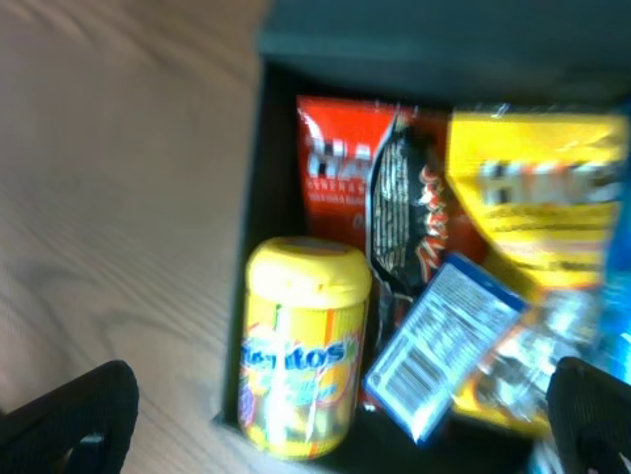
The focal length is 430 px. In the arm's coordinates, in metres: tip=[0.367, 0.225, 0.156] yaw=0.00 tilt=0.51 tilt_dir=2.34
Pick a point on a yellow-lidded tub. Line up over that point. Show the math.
Yellow-lidded tub: pixel (309, 277)
Where the gripper would land: (424, 299)
Gap right in the picture ≈ -0.042 m
Gap up in the picture ≈ 0.011 m
Picture right, in the arm's axes = (cos(yaw), sin(yaw)) = (cos(0.00), sin(0.00)) = (1.000, 0.000)
Picture up, in the arm's axes = (-sin(yaw), cos(yaw)) = (0.000, 1.000)
Move = gap right × picture right + gap up × picture up = -0.042 × (1.000, 0.000) + 0.011 × (0.000, 1.000) = (-0.042, 0.011) m
Goal = tip + move = (0.367, 0.225) + (-0.042, 0.011) = (0.325, 0.236) m
Length of the move = √((-0.042)² + 0.011²) = 0.043 m
Already lined up (within 0.02 m)? 0.043 ≥ 0.02, so no
